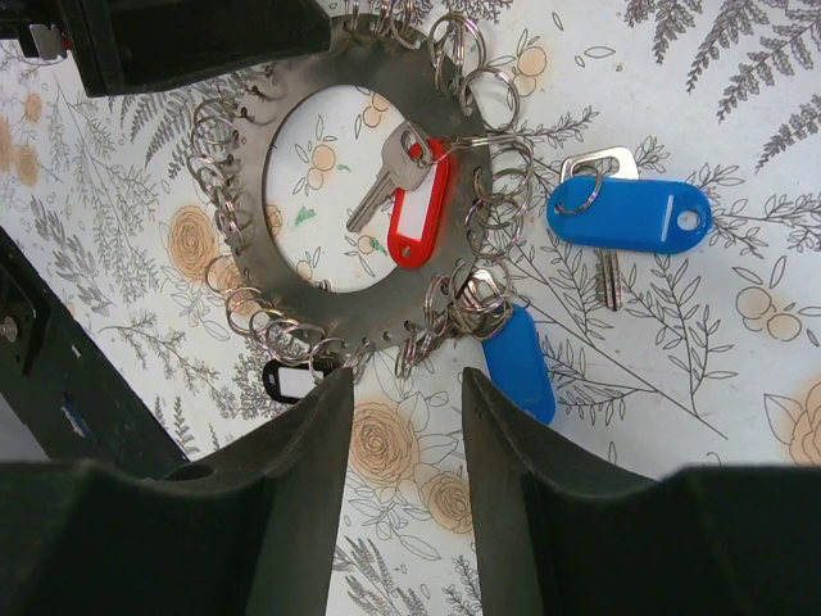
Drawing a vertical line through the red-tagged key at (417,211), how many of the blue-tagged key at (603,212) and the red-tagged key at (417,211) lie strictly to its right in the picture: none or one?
one
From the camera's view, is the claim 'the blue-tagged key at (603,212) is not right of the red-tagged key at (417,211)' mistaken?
yes
